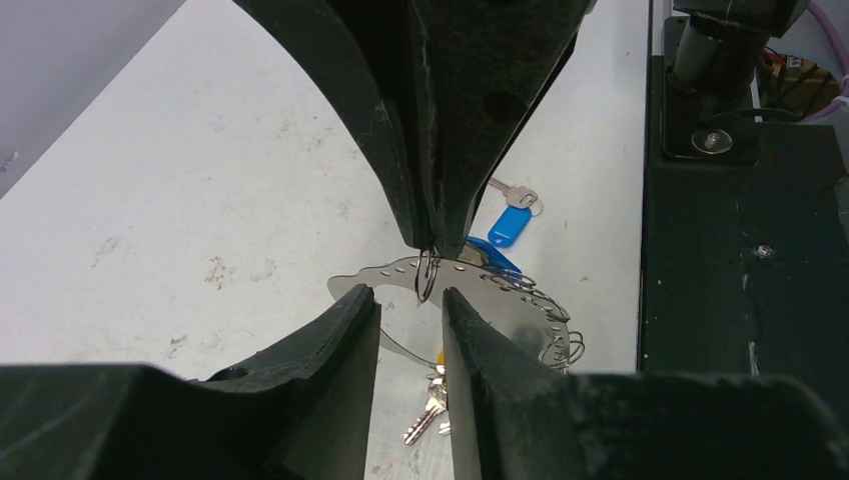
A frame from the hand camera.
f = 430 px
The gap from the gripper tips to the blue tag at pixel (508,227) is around 22 centimetres.
